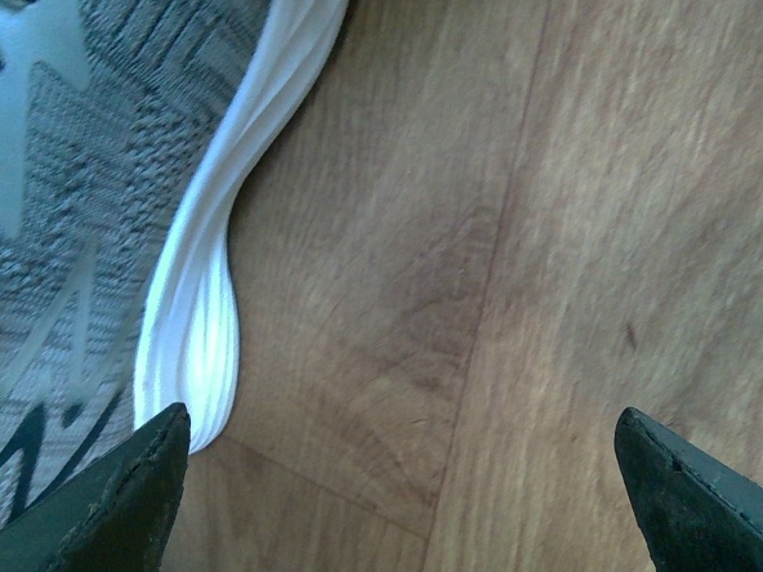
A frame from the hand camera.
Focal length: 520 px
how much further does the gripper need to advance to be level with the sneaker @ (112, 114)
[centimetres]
3.7 cm
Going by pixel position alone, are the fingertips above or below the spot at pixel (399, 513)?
above
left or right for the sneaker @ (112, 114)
left
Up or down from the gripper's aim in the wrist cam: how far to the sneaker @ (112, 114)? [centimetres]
up 5.1 cm
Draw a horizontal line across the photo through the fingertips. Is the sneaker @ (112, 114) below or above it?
above
